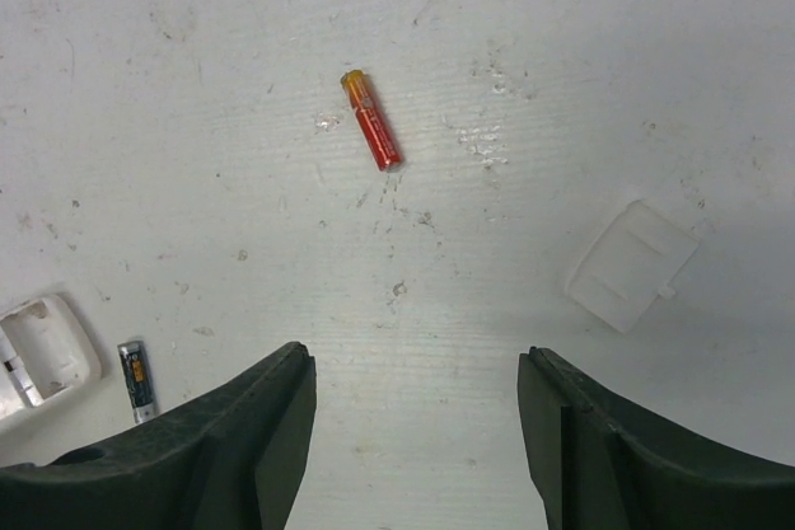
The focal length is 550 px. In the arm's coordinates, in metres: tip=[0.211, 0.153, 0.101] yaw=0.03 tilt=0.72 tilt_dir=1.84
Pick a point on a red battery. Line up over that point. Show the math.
Red battery: at (356, 83)
Going straight down, the gripper lands at: (464, 287)
Offset right in the picture ≈ -0.045 m
Offset up in the picture ≈ 0.086 m
Picture right, in the arm's axes = (cos(yaw), sin(yaw)) = (cos(0.03), sin(0.03)) = (1.000, 0.030)
Picture up, in the arm's axes = (-sin(yaw), cos(yaw)) = (-0.030, 1.000)
Move = offset right × picture right + offset up × picture up = -0.045 × (1.000, 0.030) + 0.086 × (-0.030, 1.000) = (-0.048, 0.085) m
Target = tip + move = (0.211, 0.153) + (-0.048, 0.085) = (0.163, 0.238) m
Length of the move = √((-0.048)² + 0.085²) = 0.098 m
Lined up before moving (within 0.02 m)? 0.098 ≥ 0.02, so no
